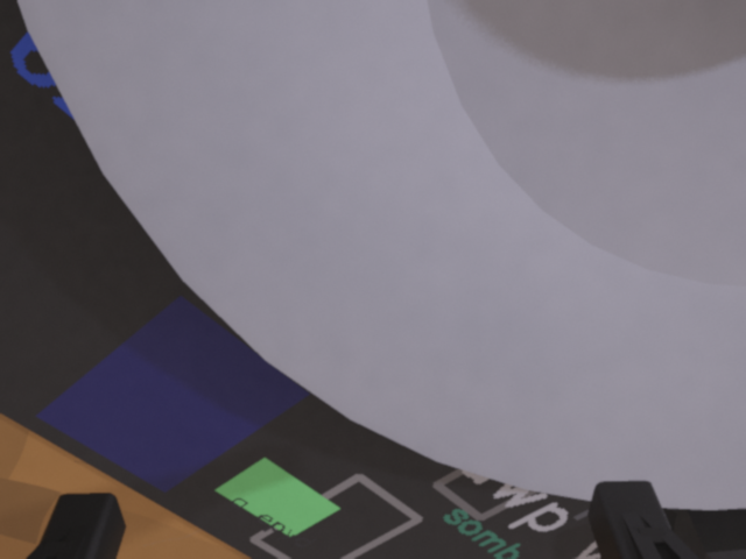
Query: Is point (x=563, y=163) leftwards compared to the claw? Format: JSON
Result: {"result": false}
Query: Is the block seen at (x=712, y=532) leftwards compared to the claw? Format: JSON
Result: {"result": false}
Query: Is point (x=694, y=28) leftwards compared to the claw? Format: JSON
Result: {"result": false}
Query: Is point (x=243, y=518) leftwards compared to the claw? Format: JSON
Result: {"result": true}
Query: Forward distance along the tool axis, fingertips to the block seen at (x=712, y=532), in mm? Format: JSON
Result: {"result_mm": 25}
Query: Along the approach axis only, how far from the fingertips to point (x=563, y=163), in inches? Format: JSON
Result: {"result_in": 1.3}
